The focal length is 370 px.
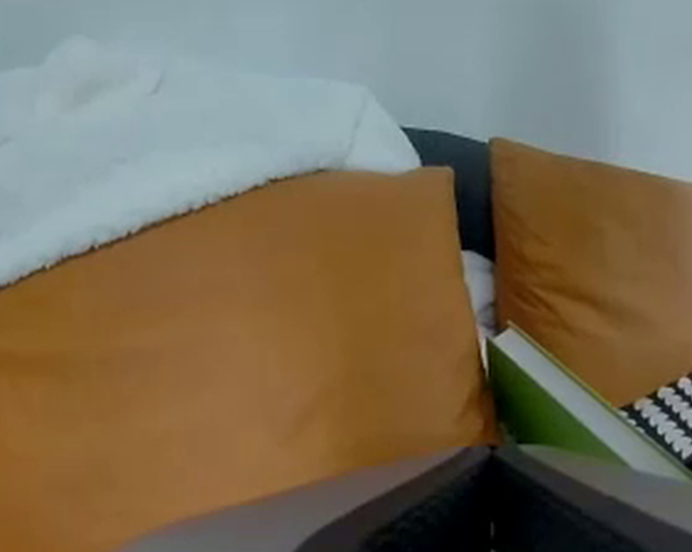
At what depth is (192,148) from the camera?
0.29m

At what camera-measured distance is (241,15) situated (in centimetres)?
38.7

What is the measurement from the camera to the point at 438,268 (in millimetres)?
329

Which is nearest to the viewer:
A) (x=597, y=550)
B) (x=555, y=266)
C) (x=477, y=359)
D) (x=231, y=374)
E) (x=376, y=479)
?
(x=597, y=550)

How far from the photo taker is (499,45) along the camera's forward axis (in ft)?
1.42

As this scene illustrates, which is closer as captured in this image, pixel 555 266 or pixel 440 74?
pixel 555 266

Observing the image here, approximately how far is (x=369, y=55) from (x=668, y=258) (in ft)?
1.70

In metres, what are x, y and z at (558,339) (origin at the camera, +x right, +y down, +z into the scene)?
(0.250, 0.081, 0.392)

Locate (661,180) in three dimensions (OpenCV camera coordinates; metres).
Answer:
(0.499, -0.162, 0.443)

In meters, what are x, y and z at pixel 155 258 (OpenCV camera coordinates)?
(-0.131, -0.011, 0.261)

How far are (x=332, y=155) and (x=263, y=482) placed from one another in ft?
0.94

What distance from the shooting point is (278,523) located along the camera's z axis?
0.245 ft

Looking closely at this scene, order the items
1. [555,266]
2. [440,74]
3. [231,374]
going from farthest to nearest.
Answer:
[440,74] → [555,266] → [231,374]

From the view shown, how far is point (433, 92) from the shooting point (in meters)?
0.46

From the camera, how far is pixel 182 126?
1.013 ft

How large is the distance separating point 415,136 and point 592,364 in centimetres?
38.0

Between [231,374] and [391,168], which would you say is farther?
[391,168]

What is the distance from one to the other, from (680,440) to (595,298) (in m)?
0.26

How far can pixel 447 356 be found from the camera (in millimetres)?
293

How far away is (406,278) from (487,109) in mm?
339

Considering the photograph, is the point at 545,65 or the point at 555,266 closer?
the point at 555,266

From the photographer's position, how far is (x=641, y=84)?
476 mm

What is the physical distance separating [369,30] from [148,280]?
37.1cm
